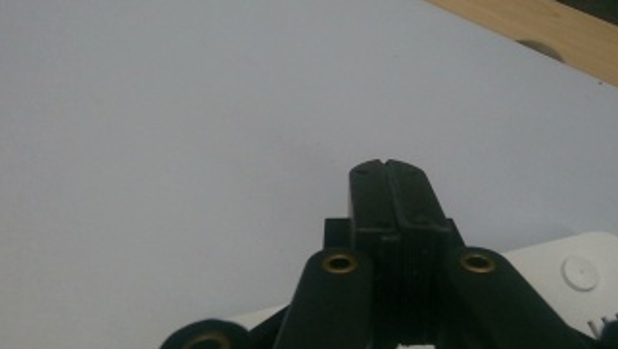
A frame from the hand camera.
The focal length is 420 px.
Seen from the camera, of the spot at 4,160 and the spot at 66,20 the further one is the spot at 66,20.
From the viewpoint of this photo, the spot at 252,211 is 222 mm away.
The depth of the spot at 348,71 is 274 mm.
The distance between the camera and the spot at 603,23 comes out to 313 mm.
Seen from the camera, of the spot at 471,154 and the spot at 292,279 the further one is the spot at 471,154.
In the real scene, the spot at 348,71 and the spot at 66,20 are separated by 207 mm, point to point.
